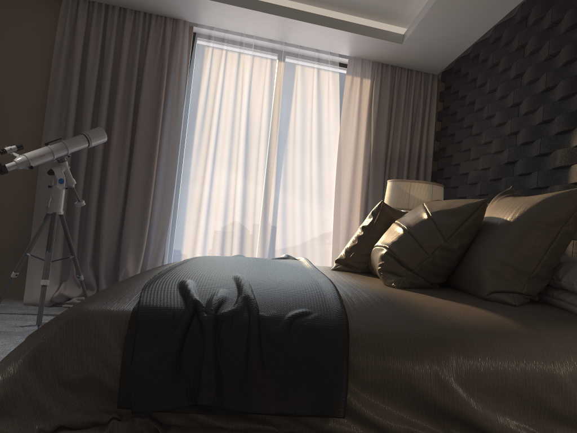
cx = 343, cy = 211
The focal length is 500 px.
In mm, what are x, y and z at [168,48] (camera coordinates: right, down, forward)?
(-1496, -1398, 4260)

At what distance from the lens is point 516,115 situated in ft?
11.1

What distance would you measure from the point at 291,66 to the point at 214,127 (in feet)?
3.01

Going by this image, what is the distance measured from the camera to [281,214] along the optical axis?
15.3 ft

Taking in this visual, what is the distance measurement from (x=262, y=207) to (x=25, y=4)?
2.53 m

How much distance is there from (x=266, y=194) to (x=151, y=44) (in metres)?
1.60

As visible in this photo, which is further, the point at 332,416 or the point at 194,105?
the point at 194,105

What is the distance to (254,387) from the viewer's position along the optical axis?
1225 millimetres

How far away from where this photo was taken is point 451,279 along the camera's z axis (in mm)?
2169

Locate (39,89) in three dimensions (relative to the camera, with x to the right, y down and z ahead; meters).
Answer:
(-2.49, -1.00, 4.07)

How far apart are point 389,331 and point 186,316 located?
0.55 meters

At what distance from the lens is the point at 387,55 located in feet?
15.3

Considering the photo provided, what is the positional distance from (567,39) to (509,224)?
1528 mm

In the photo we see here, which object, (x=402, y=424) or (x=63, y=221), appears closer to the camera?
(x=402, y=424)

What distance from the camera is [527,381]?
1.39 metres

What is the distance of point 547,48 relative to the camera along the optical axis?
299cm

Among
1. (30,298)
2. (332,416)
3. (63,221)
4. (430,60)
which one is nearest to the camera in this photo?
(332,416)

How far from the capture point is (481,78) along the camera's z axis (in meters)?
3.94

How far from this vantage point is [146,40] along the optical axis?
4249 mm

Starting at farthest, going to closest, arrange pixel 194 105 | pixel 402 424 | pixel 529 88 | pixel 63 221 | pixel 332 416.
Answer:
1. pixel 194 105
2. pixel 63 221
3. pixel 529 88
4. pixel 402 424
5. pixel 332 416

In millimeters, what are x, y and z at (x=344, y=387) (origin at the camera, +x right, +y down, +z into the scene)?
(2, 447, 1262)

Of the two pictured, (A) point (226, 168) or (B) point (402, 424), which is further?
(A) point (226, 168)

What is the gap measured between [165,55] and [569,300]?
3769mm
